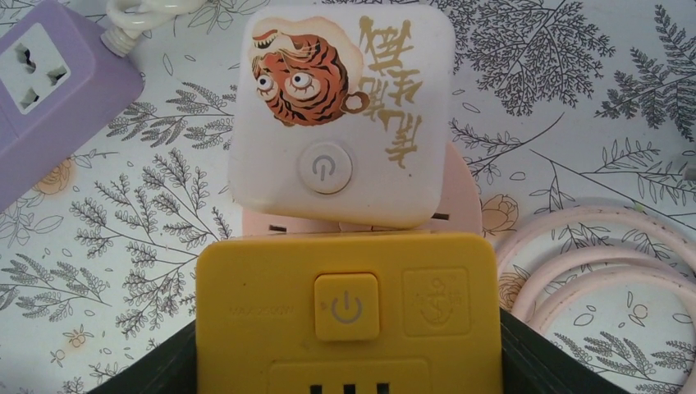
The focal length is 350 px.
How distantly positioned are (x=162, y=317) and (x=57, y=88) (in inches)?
4.96

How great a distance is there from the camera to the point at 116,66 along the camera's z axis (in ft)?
0.588

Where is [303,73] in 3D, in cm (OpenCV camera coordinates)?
(-1.2, -3.2, 8.8)

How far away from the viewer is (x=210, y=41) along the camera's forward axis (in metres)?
0.190

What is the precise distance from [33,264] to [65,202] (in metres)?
0.042

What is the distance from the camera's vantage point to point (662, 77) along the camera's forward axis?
15.5cm

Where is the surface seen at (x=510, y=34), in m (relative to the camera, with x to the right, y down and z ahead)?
(0.076, -0.079, 0.166)

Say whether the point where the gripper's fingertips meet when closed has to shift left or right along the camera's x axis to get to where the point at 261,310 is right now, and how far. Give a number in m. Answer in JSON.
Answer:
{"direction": "left", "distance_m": 0.018}

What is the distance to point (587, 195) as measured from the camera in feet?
0.520

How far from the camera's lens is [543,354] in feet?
0.210

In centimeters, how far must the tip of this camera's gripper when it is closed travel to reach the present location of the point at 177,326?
13.7

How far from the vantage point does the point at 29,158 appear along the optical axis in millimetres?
185

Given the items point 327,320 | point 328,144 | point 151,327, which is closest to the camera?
point 327,320

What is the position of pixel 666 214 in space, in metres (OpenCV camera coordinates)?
(0.139, 0.006, 0.153)

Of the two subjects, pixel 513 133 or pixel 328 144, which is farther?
pixel 513 133

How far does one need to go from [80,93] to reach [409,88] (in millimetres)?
171

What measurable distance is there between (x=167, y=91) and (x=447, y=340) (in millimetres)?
194

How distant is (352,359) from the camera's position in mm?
65

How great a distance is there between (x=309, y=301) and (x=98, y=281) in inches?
7.49

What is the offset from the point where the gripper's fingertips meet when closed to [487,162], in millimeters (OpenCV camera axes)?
(63, -51, 70)

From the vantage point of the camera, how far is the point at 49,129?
0.178m

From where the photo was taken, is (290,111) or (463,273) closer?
(463,273)

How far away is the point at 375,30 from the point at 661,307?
0.561 ft

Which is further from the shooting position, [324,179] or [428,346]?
[324,179]

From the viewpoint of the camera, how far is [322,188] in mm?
87

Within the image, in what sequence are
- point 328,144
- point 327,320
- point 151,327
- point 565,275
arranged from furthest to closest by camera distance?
point 151,327
point 565,275
point 328,144
point 327,320

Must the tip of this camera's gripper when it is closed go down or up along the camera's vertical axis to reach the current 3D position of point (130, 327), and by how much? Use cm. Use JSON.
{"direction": "down", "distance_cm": 3.7}
